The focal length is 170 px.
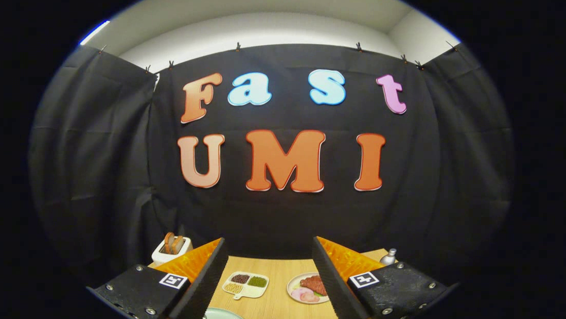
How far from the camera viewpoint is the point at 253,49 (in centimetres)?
77.3

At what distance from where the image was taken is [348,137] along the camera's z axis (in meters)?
0.730

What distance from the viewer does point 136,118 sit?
0.746 metres

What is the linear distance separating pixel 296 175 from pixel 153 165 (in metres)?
0.884

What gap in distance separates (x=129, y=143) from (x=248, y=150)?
0.775m

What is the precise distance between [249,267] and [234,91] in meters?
0.971

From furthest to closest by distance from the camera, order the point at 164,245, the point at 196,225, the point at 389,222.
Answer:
the point at 196,225 > the point at 389,222 > the point at 164,245

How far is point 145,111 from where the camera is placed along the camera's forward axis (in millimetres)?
817

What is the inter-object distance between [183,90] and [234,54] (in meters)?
0.391

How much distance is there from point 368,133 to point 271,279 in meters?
0.849

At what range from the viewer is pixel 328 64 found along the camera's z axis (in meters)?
0.732

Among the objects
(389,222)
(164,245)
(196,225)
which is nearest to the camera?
(164,245)

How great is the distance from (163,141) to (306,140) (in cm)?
83.3

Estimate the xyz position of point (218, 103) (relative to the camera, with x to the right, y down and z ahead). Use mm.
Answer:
(-328, -337, 789)

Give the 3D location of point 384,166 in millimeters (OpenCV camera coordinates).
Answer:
(494, 32, 718)

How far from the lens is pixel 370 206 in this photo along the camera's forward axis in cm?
72.7

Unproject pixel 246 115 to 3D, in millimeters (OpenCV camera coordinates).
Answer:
(-170, -243, 773)

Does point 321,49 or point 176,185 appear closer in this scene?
point 321,49

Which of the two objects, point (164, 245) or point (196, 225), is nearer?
point (164, 245)

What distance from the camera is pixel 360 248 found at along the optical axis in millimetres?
732

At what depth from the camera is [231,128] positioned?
30.77 inches

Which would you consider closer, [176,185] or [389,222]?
[389,222]

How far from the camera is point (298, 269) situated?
1.907 ft
